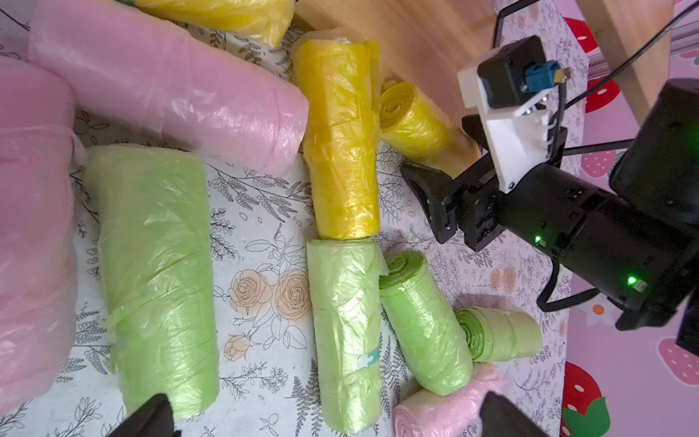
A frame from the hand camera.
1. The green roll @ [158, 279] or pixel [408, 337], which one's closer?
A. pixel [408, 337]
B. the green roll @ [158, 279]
B
